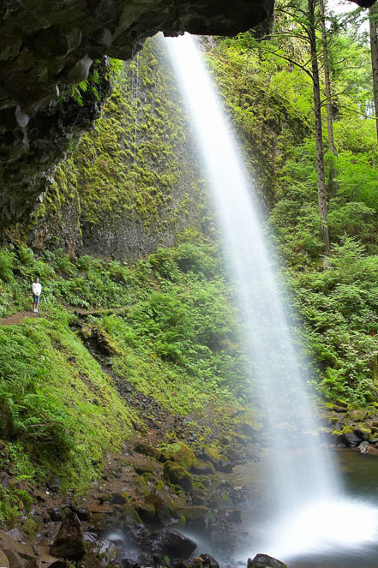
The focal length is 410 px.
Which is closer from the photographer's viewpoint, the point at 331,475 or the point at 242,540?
the point at 242,540

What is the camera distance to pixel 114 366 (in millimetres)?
10369

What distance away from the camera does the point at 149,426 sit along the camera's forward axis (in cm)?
921

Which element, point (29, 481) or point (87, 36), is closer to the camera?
point (87, 36)

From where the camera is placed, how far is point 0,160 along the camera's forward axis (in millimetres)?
5566

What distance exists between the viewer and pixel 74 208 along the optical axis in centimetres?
1474

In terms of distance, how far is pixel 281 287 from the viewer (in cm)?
1525

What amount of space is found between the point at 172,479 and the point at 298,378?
6.27 meters

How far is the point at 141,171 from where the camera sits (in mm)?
18115

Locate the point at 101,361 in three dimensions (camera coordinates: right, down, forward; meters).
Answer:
(-2.17, 1.91, 10.29)

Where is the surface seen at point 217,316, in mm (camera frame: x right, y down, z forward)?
(997, 1130, 14219)

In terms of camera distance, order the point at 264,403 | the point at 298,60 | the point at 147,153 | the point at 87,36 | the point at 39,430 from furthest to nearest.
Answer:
the point at 298,60
the point at 147,153
the point at 264,403
the point at 39,430
the point at 87,36

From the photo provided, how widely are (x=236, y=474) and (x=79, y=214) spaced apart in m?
10.5

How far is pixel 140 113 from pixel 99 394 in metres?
14.1

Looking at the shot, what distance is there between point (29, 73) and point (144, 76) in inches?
658

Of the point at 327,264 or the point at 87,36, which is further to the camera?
the point at 327,264

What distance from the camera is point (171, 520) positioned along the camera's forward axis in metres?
5.95

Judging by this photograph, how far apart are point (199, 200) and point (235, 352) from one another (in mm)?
9515

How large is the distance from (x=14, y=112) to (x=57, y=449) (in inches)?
183

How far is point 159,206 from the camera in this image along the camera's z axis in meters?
18.4

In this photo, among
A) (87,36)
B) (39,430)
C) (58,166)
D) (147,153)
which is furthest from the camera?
(147,153)

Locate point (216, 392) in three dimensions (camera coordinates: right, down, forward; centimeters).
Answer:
(80, 313, 1181)

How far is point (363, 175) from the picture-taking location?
18.3 meters
